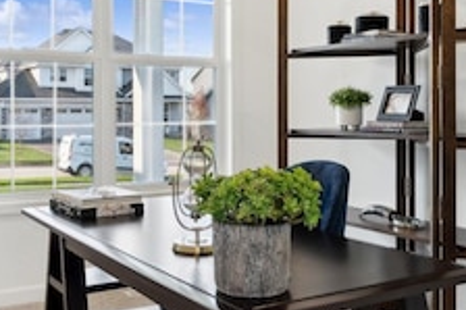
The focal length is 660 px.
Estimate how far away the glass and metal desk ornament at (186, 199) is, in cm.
207.2
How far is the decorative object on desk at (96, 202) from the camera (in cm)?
247.1
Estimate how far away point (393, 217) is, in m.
3.362
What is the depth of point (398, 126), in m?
3.365
